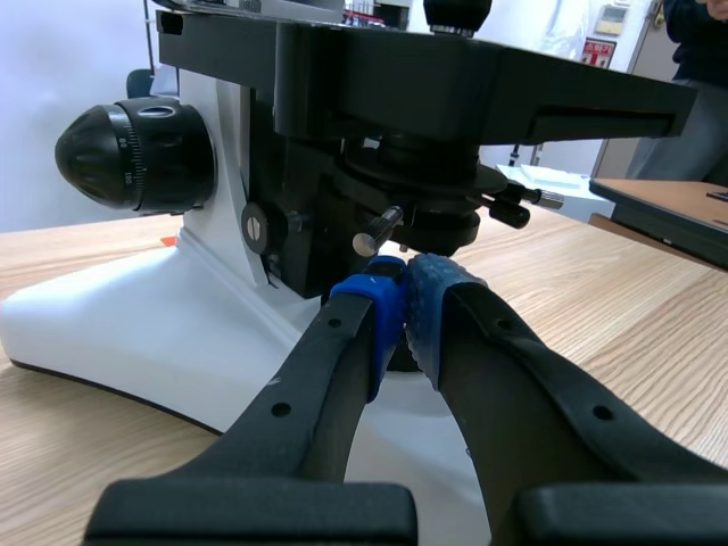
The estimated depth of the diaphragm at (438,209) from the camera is 15.1 centimetres.
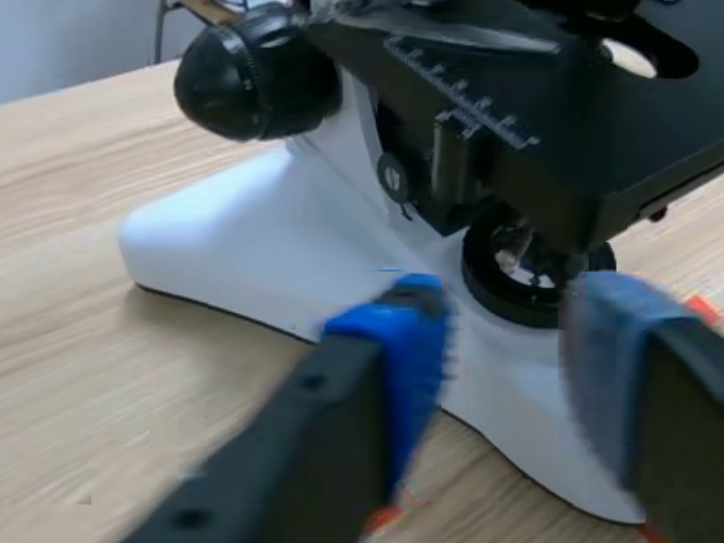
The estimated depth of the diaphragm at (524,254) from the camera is 28.8 centimetres.
